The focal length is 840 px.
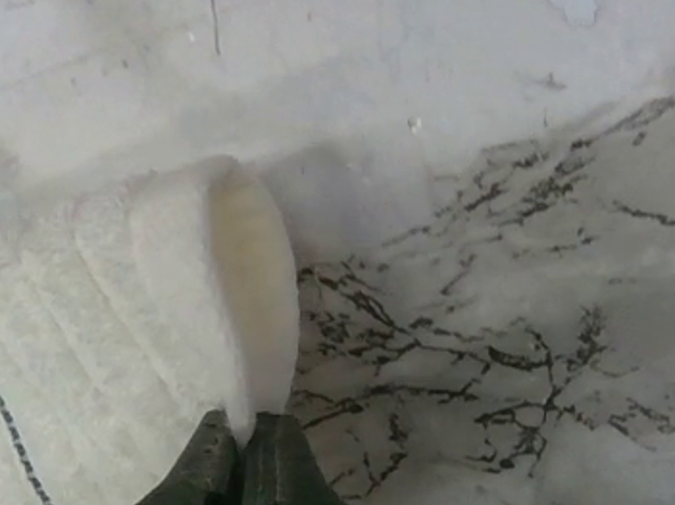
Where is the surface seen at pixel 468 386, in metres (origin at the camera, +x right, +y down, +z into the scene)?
(0.025, 0.026, 0.163)

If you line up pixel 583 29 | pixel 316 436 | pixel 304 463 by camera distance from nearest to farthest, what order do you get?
1. pixel 304 463
2. pixel 583 29
3. pixel 316 436

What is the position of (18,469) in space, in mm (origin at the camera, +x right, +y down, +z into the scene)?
(-73, 50, 184)

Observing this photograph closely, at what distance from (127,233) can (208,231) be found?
0.02 metres

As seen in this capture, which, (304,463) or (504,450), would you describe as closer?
(304,463)

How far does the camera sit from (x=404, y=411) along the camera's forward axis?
16.7 centimetres

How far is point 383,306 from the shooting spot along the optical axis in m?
0.17

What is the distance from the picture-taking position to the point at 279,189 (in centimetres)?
17.0

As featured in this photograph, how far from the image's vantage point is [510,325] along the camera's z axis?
0.16 meters

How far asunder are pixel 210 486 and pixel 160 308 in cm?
6.3

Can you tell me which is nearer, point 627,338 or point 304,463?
point 304,463

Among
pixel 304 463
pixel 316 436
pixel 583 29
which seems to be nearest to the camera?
pixel 304 463

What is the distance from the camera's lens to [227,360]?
0.506 ft

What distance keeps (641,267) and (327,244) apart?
0.192 ft

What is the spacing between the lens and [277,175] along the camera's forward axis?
17.0cm

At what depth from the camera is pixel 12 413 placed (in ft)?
0.59

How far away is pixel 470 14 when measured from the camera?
157 mm

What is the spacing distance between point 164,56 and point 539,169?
0.08 metres

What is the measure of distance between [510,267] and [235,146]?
0.196ft

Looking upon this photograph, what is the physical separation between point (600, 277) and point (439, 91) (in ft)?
0.15

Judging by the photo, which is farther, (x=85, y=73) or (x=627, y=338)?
(x=85, y=73)

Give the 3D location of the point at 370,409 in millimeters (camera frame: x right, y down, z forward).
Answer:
(6, 32, 169)

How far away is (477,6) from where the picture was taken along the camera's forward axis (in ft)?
0.51
